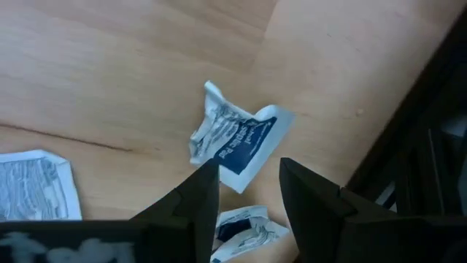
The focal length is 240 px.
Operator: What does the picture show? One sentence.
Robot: A dark gripper is poised over a wooden surface with several small white and blue packets on it.
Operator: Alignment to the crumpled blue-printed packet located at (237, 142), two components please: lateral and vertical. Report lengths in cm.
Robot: left by 0.8 cm, up by 0.9 cm
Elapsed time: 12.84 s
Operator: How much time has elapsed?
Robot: The elapsed time is 12.84 s.
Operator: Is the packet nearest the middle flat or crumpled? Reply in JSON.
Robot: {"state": "crumpled"}
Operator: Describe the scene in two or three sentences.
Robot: A few small white packets with dark blue printing lie on a light wooden surface. Dark gripper fingers reach in from the bottom of the view, close to two of the packets. A black structure runs along the right side.
